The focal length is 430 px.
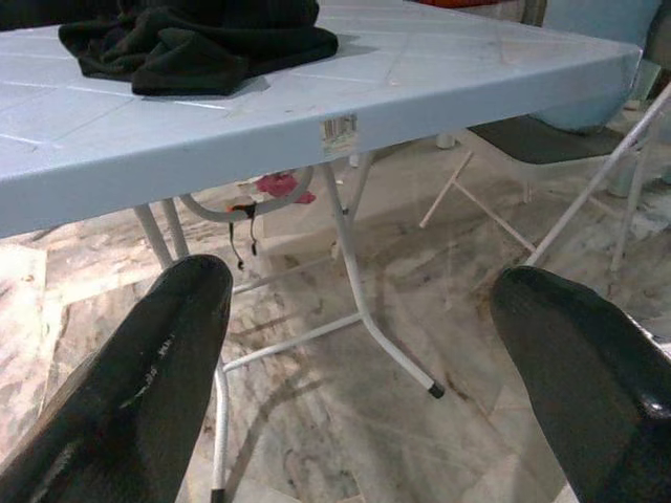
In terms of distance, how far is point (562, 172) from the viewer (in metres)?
0.924

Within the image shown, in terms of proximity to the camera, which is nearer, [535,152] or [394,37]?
[394,37]

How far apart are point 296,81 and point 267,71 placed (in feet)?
0.148

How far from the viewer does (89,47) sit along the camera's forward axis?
461 millimetres

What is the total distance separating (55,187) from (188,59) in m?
0.169

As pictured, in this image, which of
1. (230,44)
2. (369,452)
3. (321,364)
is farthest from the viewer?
(321,364)

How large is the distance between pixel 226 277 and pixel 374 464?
34.10 inches

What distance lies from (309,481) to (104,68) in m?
0.772

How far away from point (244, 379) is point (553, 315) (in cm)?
99.8

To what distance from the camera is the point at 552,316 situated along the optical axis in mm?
78

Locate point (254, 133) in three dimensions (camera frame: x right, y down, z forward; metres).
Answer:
(-0.065, -0.092, 0.332)

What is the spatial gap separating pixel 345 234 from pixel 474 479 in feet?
1.787

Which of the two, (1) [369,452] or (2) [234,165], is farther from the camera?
(1) [369,452]

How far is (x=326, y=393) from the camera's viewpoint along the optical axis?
96.3 centimetres

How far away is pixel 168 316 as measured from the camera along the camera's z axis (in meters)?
0.070

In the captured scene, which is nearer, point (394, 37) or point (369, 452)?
point (394, 37)

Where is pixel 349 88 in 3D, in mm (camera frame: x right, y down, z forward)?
(12, -153, 399)

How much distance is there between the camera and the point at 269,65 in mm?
447

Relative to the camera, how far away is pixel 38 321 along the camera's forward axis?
1152mm

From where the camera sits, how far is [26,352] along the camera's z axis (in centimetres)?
107.4

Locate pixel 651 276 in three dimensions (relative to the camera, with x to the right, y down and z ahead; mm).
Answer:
(879, 70, 1182)

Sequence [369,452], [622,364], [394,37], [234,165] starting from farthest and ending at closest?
[369,452] → [394,37] → [234,165] → [622,364]

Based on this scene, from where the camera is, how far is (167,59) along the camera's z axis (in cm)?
38.2
